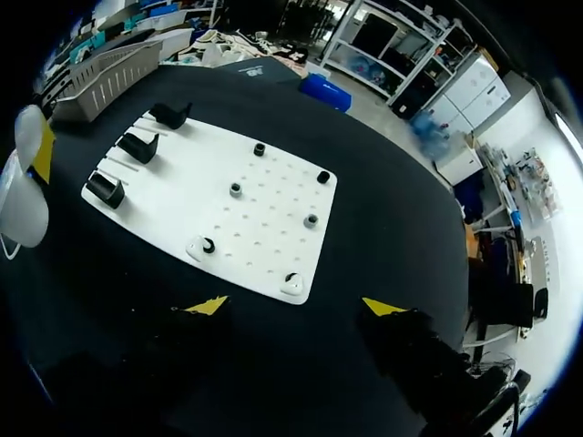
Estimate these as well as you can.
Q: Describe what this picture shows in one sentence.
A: A wide-angle view of a dark tabletop holding a white board with small black pieces on it, in a cluttered room with shelves and a gray basket in the background.
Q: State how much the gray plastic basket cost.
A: Can't tell from the photo.
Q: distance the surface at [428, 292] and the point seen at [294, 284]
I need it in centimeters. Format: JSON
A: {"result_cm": 22.3}
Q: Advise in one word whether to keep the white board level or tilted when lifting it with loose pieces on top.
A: Level
